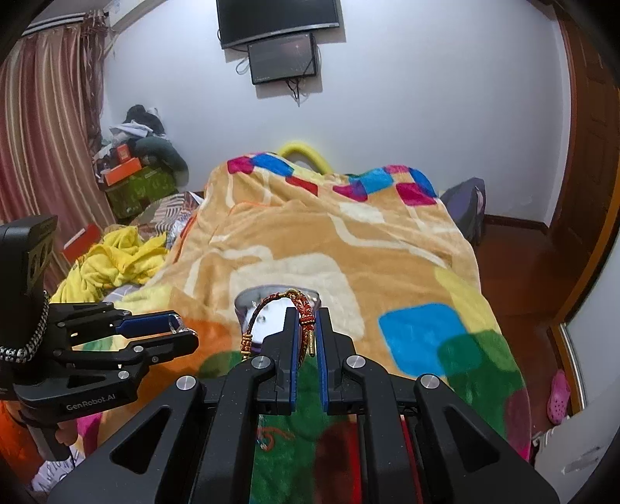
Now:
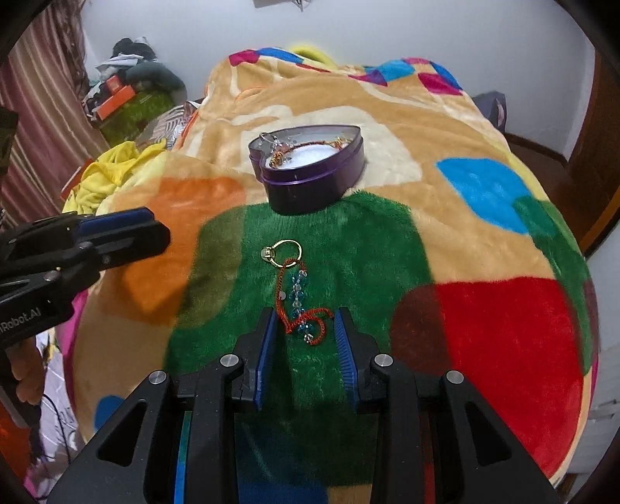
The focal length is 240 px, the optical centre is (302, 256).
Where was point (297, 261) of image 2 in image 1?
hidden
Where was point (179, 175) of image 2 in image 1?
[181, 312]
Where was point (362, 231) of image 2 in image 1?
[306, 384]
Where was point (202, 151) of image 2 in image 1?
[198, 286]
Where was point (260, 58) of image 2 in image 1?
[254, 170]
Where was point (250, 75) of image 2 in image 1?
[244, 187]
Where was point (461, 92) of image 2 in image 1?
[436, 200]
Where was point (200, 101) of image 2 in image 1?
[199, 194]
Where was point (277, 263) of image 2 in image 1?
hidden
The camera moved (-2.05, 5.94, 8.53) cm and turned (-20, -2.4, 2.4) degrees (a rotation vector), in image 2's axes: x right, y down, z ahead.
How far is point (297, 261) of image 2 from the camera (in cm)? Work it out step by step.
In image 1: hidden, so can't triangulate
Depth ≈ 14.5 cm
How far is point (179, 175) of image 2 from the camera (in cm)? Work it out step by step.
In image 1: (181, 312)
Lens distortion: too large to triangulate
Depth ≈ 20.6 cm
